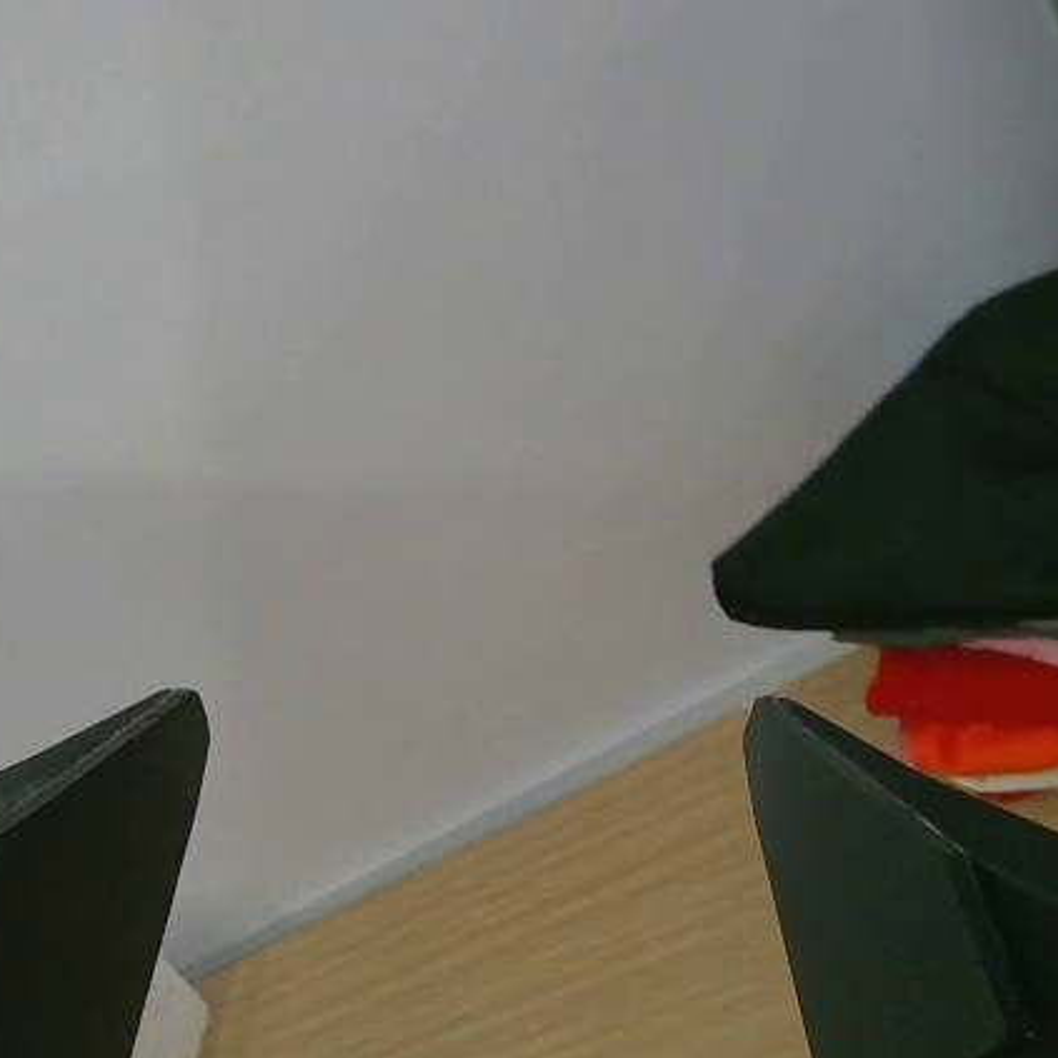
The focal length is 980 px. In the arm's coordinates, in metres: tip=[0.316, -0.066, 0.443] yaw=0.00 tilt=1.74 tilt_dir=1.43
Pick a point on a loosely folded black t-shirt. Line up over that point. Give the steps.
Loosely folded black t-shirt: at (1036, 463)
Spot straight below the gripper: below the image
Error right in the image: about 0.115 m
Error up in the image: about 0.264 m
Image right, in the arm's axes = (cos(yaw), sin(yaw)) = (cos(0.00), sin(0.00)) = (1.000, 0.000)
Image up, in the arm's axes = (-sin(yaw), cos(yaw)) = (0.000, 1.000)
Move = error right * image right + error up * image up = 0.115 * (1.000, 0.000) + 0.264 * (0.000, 1.000) = (0.115, 0.264) m
New position = tip + move = (0.316, -0.066) + (0.115, 0.264) = (0.431, 0.198) m
Distance to move = sqrt(0.115^2 + 0.264^2) = 0.288 m
Lined up before the move (within 0.02 m)? 0.288 >= 0.02, so no
